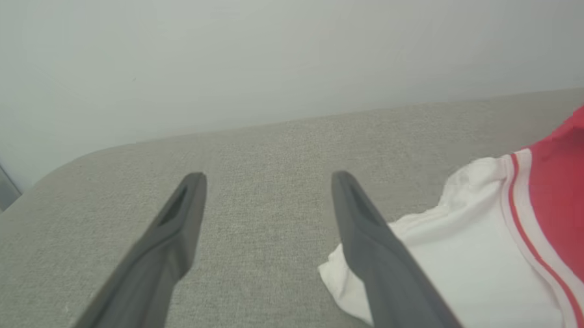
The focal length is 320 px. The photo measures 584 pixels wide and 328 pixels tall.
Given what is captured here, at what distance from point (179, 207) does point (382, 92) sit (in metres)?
0.514

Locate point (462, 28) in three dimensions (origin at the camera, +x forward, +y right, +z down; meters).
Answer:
(0.489, 0.259, -0.208)

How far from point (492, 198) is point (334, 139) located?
15.6cm

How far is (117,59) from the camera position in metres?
0.531

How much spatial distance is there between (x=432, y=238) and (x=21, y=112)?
2.479ft

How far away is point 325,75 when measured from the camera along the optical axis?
536mm

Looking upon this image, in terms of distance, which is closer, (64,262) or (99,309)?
(99,309)

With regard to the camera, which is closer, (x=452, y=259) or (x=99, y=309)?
(x=99, y=309)

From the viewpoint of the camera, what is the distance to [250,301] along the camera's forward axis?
19.1 cm

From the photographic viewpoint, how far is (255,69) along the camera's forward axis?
0.534 m

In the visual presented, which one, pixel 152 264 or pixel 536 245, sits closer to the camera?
pixel 152 264

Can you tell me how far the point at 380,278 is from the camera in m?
0.071

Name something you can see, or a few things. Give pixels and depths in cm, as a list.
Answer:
- sleeve [450, 273]: 18.7 cm

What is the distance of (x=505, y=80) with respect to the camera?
53.2cm

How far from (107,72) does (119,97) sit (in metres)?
0.049

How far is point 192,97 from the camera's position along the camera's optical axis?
567 mm

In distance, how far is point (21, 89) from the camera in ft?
1.864

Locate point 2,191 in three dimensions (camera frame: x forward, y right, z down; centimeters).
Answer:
(67.7, -65.6, 6.2)
